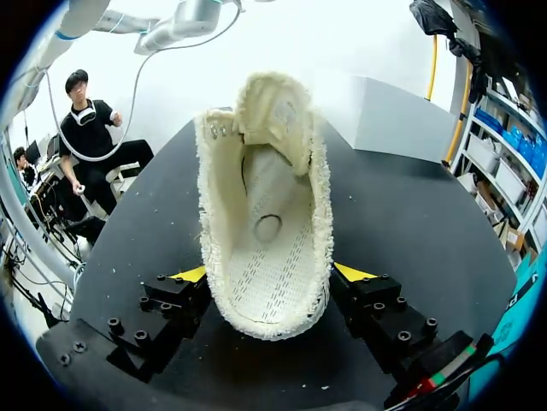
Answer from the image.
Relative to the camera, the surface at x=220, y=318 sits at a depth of 10.3 cm.
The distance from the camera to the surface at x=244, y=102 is 12.2 cm.
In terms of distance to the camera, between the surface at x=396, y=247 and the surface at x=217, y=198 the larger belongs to the surface at x=396, y=247.
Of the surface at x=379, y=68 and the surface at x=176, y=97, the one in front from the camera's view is the surface at x=379, y=68.
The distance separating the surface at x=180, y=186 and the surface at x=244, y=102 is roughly 14.6 cm.
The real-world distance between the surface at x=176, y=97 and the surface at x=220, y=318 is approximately 165.8 cm.
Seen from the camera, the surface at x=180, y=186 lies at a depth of 21.4 cm.
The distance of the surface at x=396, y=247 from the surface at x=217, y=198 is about 16.8 cm.
